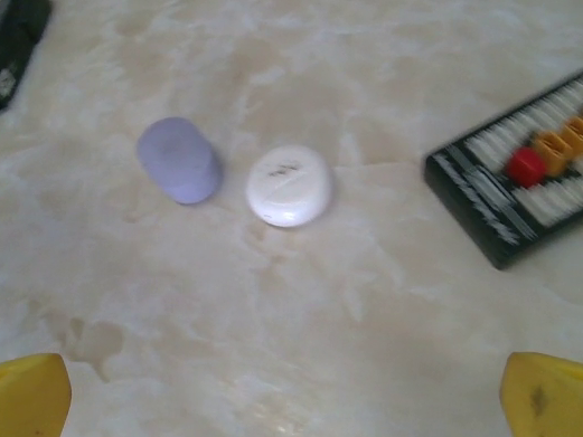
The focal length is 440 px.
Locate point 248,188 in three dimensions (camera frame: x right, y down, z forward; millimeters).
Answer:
(-24, -17, 247)

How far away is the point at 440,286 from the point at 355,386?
2.47 inches

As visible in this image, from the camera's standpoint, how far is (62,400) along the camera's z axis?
9.1 centimetres

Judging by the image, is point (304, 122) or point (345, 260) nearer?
point (345, 260)

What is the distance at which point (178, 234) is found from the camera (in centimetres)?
26.3

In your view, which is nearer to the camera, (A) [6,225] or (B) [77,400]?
(B) [77,400]

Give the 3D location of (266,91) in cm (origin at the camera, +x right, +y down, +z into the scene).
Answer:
(-1.7, -8.8, 30.3)

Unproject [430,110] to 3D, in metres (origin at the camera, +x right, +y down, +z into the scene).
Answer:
(0.084, -0.066, 0.265)

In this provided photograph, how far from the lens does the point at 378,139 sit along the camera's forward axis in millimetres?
264

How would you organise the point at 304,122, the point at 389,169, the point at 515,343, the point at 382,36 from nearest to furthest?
the point at 515,343 → the point at 389,169 → the point at 304,122 → the point at 382,36

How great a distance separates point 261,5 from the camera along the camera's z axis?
0.35 metres

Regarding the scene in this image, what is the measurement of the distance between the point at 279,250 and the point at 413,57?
0.16 m

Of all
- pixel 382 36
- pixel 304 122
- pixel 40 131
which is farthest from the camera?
pixel 40 131

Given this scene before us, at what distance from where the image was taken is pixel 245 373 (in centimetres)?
21.6

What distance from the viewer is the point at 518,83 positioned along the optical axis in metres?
0.26

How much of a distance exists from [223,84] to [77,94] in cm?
12.8

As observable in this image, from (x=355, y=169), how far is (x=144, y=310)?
0.472 feet

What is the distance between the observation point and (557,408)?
7.8 centimetres

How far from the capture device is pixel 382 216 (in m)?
0.24

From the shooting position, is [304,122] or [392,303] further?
[304,122]

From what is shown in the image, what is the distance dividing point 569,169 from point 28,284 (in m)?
0.31

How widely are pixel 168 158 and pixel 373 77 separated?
0.14m

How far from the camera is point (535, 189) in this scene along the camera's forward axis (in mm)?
211
